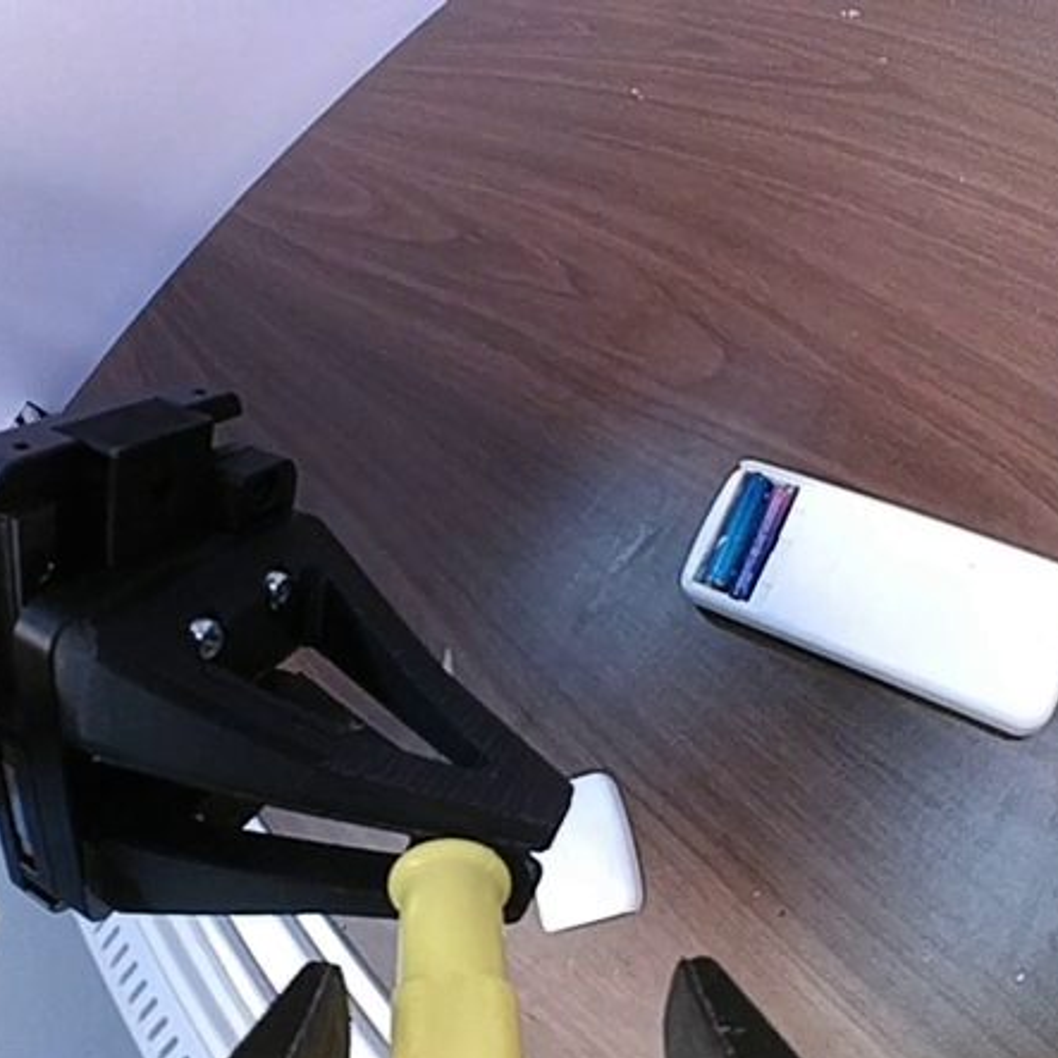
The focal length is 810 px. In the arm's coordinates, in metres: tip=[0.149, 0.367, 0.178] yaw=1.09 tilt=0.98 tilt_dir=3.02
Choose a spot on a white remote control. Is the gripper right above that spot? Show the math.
White remote control: pixel (963, 619)
Spot straight below the gripper: (507, 1002)
Offset right in the picture ≈ 0.080 m
Offset up in the picture ≈ 0.091 m
Picture right, in the arm's axes = (cos(yaw), sin(yaw)) = (cos(1.09), sin(1.09)) = (0.462, 0.887)
Picture up, in the arm's axes = (-sin(yaw), cos(yaw)) = (-0.887, 0.462)
Move = offset right × picture right + offset up × picture up = 0.080 × (0.462, 0.887) + 0.091 × (-0.887, 0.462) = (-0.044, 0.113) m
New position = tip + move = (0.149, 0.367) + (-0.044, 0.113) = (0.105, 0.480) m
Distance to move = √((-0.044)² + 0.113²) = 0.121 m
Lined up (within 0.02 m)? 0.121 ≥ 0.02, so no
